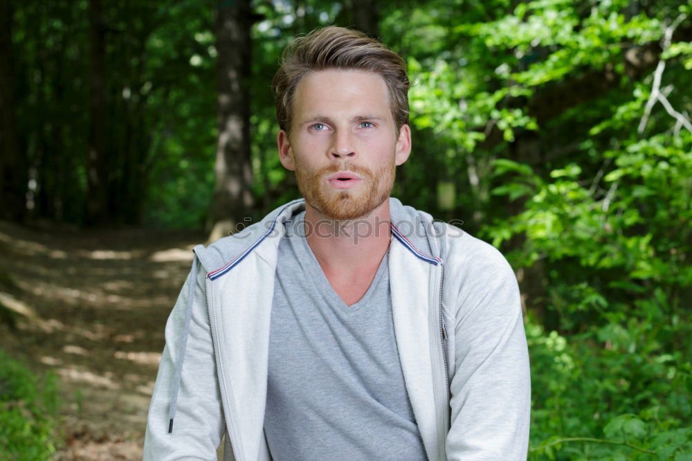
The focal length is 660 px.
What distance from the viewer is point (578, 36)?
205 inches

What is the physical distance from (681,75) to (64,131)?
19.2 metres

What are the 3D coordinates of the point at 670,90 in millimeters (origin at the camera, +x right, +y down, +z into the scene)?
(2652, -1146, 5363)

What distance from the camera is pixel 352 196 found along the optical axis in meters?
2.05

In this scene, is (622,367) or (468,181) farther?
(468,181)

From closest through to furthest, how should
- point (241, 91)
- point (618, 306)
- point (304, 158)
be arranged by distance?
point (304, 158)
point (618, 306)
point (241, 91)

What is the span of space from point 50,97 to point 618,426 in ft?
71.3

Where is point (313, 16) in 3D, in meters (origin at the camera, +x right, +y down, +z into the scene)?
(-0.72, -4.66, 14.27)

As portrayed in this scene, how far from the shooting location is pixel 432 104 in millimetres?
5340

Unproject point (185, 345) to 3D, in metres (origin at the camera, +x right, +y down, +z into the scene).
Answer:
(-0.47, 0.34, 1.91)

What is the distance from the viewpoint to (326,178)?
81.7 inches

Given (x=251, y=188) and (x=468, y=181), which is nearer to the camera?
(x=251, y=188)

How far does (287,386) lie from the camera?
192 cm

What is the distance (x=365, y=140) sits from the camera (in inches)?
82.2

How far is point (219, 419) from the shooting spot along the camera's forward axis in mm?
1939

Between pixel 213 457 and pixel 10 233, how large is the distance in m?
14.0

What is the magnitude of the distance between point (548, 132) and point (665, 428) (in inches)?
354

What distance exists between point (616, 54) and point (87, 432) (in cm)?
527

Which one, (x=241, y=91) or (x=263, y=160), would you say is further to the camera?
(x=263, y=160)

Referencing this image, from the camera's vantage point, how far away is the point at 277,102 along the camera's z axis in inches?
92.9

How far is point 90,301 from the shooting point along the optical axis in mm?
9789

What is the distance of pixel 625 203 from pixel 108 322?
6.96m

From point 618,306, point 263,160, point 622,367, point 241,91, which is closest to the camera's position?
point 622,367
